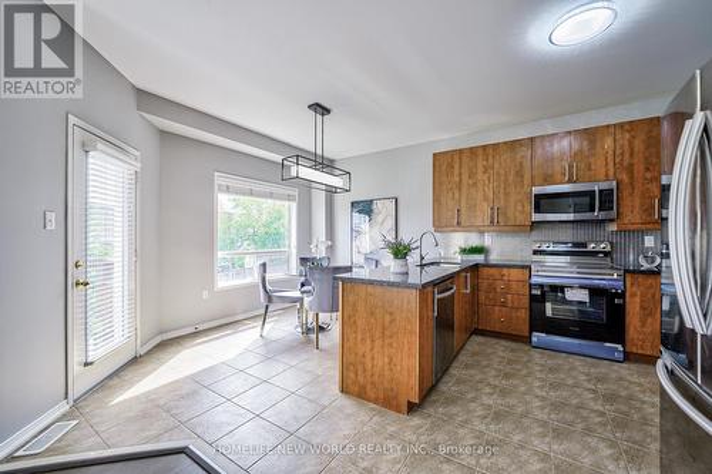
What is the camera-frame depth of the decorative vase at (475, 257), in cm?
385.4
